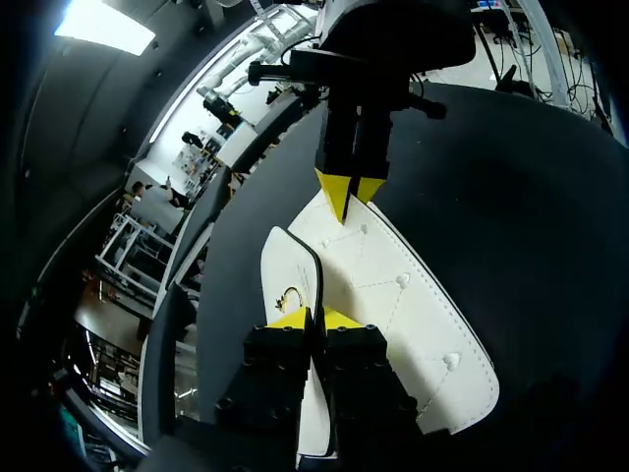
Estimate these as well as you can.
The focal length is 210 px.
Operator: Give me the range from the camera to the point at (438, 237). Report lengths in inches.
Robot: 5.9 inches
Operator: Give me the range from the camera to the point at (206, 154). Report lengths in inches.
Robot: 177.5 inches
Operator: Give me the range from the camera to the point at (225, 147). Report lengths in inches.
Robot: 53.2 inches
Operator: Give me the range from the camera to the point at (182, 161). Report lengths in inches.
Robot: 177.7 inches
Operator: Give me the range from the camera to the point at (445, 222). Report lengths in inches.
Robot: 6.0 inches
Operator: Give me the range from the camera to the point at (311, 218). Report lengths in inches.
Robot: 7.6 inches
